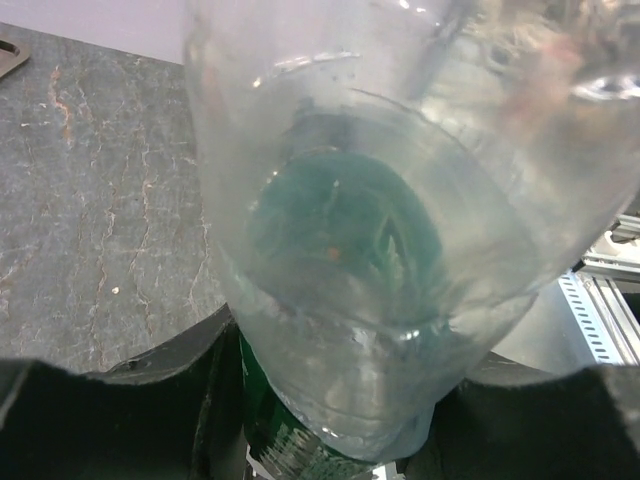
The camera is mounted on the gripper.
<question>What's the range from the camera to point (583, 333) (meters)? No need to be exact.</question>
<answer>0.57 meters.</answer>
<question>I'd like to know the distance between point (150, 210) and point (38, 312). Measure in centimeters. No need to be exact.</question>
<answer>17 centimeters.</answer>
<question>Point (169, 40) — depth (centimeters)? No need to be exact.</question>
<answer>69 centimeters.</answer>
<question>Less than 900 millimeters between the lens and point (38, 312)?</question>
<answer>Yep.</answer>
